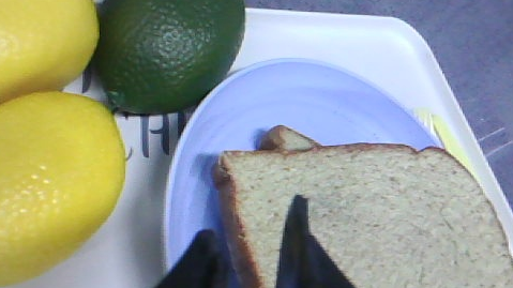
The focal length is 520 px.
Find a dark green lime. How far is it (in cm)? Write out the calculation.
Pixel: (168, 28)
Edges: (100, 32), (243, 32)
Size in the image = 243 − 100 = 143 px
Actual size ≈ 6.7 cm
Distance = focal length × actual size / size in the image = 520 × 6.7 / 143 = 24.4 cm
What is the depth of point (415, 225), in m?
0.256
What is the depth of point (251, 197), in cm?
23.5
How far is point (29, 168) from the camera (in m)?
0.171
